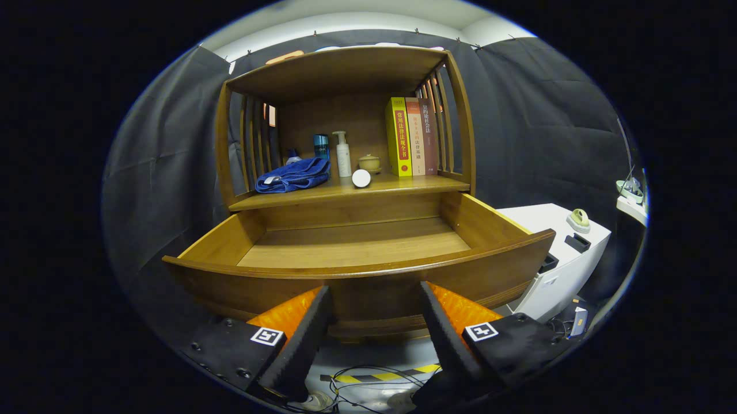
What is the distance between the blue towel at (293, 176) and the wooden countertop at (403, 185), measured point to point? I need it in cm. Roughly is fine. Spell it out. Twenty-seven centimetres
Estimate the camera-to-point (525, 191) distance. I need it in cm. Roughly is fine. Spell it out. Seventy-seven centimetres
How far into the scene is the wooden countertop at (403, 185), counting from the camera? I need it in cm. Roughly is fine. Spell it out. Thirty-nine centimetres
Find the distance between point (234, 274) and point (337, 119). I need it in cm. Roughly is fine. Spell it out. Sixty-six centimetres
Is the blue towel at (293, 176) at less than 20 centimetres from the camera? Nope
